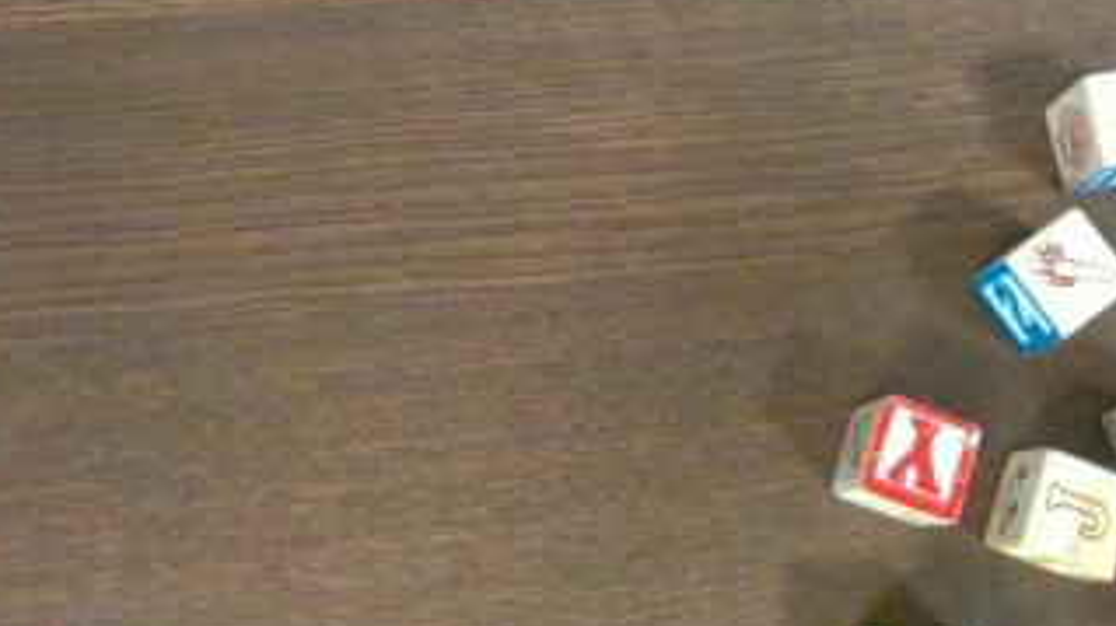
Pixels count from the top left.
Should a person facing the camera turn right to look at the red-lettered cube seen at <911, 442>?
no

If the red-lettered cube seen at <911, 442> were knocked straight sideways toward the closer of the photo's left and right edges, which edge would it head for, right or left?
right

